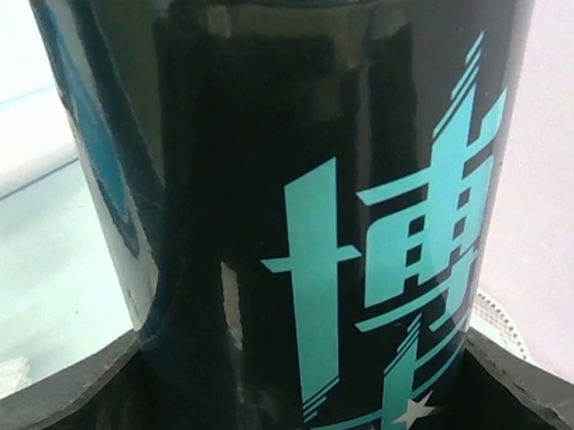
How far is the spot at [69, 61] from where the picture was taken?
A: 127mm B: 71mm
B
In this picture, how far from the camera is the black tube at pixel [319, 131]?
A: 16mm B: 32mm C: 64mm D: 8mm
C
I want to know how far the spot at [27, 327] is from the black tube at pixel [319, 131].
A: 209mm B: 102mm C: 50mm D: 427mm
D
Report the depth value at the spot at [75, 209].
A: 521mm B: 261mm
A
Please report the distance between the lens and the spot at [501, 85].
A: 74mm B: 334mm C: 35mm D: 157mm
A
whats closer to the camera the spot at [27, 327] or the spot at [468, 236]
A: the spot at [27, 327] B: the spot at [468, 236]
B
